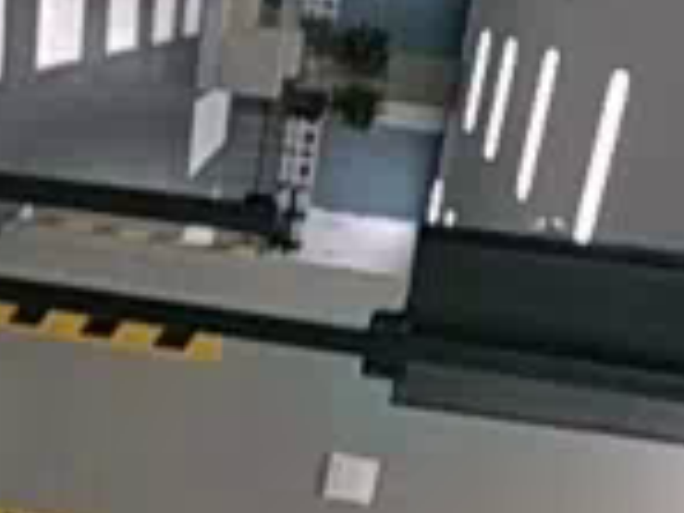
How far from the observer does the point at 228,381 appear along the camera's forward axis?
2.503 m

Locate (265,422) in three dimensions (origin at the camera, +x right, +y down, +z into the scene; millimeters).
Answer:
(-199, 425, 2520)

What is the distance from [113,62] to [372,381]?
2365mm

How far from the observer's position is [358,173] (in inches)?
488.13

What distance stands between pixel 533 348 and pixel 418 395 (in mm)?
225

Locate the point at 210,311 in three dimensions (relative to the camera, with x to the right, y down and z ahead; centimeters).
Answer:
(-22.8, 9.6, 169.5)

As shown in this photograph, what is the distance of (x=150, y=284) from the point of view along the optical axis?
2.708 metres

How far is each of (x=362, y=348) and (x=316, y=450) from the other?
927 millimetres

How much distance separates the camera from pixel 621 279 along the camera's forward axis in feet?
5.756

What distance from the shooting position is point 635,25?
651.2 cm

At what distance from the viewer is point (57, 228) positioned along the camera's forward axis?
3164 mm

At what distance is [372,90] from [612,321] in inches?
422.03

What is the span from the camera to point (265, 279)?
294.5 cm

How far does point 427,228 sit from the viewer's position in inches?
70.53

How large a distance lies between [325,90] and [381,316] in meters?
10.764

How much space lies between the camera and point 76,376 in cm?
250.0

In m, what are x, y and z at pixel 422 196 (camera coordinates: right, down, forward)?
(0.921, -0.701, 12.417)
